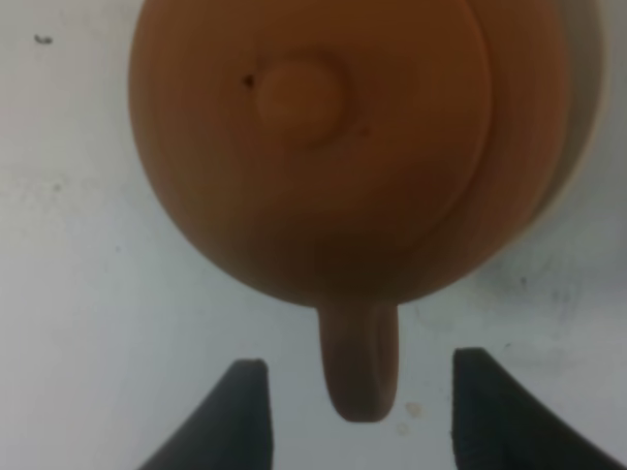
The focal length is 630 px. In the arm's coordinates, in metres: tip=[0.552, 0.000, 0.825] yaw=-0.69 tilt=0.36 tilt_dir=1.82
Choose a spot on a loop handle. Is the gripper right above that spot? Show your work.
Loop handle: at (361, 363)
Going straight down, the gripper lands at: (353, 367)
Gap right in the image: about 0.001 m
Gap up in the image: about 0.000 m
Image right, in the arm's axes = (cos(yaw), sin(yaw)) = (cos(-0.69), sin(-0.69)) = (0.771, -0.637)
Image up, in the arm's axes = (-sin(yaw), cos(yaw)) = (0.637, 0.771)
Move = gap right * image right + gap up * image up = 0.001 * (0.771, -0.637) + 0.000 * (0.637, 0.771) = (0.001, -0.001) m
Target = tip + move = (0.552, 0.000) + (0.001, -0.001) = (0.553, -0.001) m
Distance to move = sqrt(0.001^2 + (-0.001)^2) = 0.001 m
Lined up (within 0.02 m)? 0.001 < 0.02, so yes
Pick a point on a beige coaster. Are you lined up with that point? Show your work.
Beige coaster: at (586, 111)
Going straight down, the gripper lands at: (353, 367)
Gap right in the image: about 0.045 m
Gap up in the image: about 0.050 m
Image right, in the arm's axes = (cos(yaw), sin(yaw)) = (cos(-0.69), sin(-0.69)) = (0.771, -0.637)
Image up, in the arm's axes = (-sin(yaw), cos(yaw)) = (0.637, 0.771)
Move = gap right * image right + gap up * image up = 0.045 * (0.771, -0.637) + 0.050 * (0.637, 0.771) = (0.067, 0.010) m
Target = tip + move = (0.552, 0.000) + (0.067, 0.010) = (0.619, 0.010) m
Distance to move = sqrt(0.067^2 + 0.010^2) = 0.068 m
Lined up (within 0.02 m)? 0.068 >= 0.02, so no
